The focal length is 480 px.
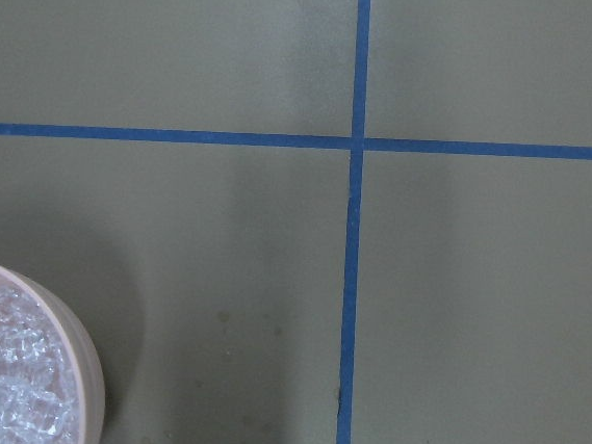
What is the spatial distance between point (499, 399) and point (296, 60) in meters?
0.305

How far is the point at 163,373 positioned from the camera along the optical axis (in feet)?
1.203

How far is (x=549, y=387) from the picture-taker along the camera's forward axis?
0.351m

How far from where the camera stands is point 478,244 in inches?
14.50

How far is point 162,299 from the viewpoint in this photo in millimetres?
375

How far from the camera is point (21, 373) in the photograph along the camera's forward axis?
1.084 ft

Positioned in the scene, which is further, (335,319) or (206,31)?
(206,31)

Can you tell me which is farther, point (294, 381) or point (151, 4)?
point (151, 4)

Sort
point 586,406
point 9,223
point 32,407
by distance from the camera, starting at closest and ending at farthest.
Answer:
point 32,407
point 586,406
point 9,223

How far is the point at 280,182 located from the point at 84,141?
166 mm

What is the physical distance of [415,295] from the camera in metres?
0.365

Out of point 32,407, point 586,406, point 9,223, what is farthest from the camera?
point 9,223

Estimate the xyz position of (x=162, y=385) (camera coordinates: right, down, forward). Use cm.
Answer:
(-10.0, 12.3, 36.6)

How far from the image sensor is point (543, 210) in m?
0.369

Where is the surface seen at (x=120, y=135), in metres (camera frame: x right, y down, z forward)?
(-0.144, -0.071, 0.394)

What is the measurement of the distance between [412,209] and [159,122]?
0.216 meters

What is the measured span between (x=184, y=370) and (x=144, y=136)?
18.9cm

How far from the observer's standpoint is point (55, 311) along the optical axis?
0.956 feet

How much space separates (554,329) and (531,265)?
0.160ft

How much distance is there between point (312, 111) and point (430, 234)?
0.135m

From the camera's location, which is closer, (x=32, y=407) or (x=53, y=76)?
(x=32, y=407)

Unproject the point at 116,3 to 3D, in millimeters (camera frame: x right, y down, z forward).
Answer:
(-155, -189, 412)

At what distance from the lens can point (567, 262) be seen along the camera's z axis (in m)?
0.363
